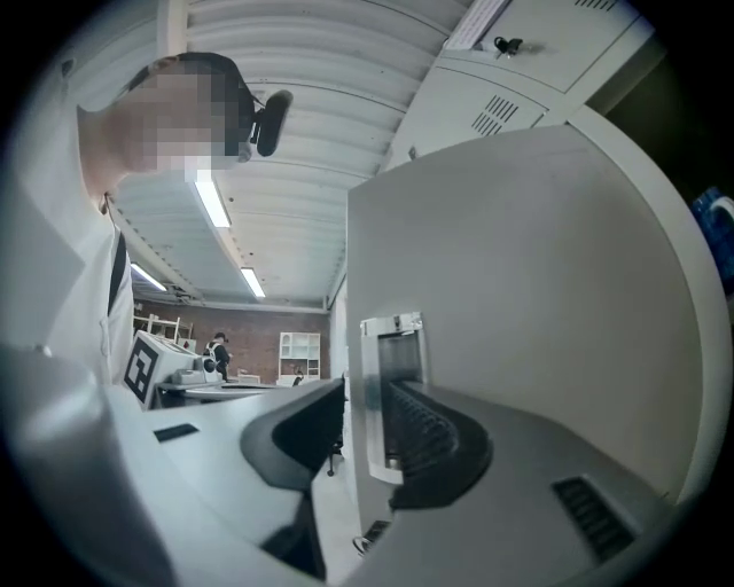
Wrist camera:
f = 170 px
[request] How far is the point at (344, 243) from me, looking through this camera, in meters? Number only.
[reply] 2.553
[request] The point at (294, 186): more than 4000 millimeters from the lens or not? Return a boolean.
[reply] false
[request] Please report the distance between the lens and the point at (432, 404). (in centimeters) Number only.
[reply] 7.2
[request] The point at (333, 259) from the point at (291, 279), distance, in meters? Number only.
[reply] 1.125
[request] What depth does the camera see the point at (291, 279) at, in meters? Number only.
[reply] 3.391
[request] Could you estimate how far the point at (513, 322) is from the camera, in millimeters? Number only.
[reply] 81
